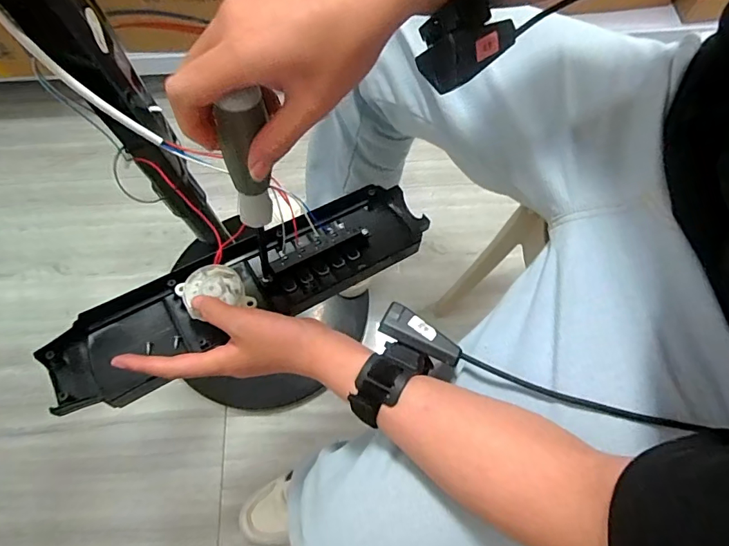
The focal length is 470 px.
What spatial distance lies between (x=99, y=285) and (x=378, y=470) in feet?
3.00

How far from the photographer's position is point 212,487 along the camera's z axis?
2.818ft

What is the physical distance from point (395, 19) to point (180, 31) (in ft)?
3.30

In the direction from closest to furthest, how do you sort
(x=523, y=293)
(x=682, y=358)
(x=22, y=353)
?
(x=682, y=358)
(x=523, y=293)
(x=22, y=353)

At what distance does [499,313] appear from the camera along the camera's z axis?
42.8 centimetres

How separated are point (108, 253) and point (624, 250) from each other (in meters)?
1.05

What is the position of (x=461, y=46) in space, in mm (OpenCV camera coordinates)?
(60, -141, 292)

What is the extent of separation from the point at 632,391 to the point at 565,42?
33.1cm

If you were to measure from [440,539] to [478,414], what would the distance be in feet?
0.31

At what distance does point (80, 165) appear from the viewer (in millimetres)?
1158

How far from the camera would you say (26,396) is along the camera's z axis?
934 millimetres

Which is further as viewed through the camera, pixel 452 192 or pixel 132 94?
pixel 452 192

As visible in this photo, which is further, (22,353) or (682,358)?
(22,353)

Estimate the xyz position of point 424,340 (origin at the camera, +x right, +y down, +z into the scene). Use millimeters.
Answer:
(49, 55, 382)

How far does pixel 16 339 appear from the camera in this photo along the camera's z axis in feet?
3.33

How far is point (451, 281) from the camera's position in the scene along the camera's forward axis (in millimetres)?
977

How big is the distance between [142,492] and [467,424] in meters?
0.78

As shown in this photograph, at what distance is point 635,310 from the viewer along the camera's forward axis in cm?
37.0

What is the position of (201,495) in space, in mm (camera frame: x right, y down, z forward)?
(-297, 406, 856)

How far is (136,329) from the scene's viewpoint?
1.391ft

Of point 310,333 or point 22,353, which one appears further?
point 22,353

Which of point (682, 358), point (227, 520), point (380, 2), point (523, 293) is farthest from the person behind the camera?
point (227, 520)

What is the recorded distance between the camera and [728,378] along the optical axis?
1.127 ft
